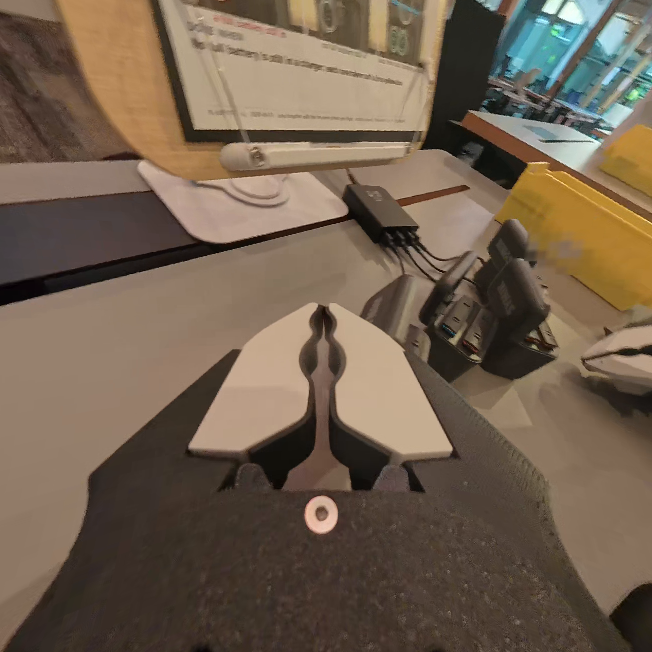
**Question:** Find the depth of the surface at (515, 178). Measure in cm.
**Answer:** 74.7 cm

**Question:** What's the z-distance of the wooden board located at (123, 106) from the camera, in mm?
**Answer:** 144 mm

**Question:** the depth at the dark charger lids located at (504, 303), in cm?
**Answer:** 25.0 cm

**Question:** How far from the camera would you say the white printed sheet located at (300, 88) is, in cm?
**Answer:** 20.3 cm

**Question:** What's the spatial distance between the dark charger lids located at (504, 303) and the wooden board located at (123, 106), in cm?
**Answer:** 30.5 cm

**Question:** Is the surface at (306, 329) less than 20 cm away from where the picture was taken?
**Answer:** yes

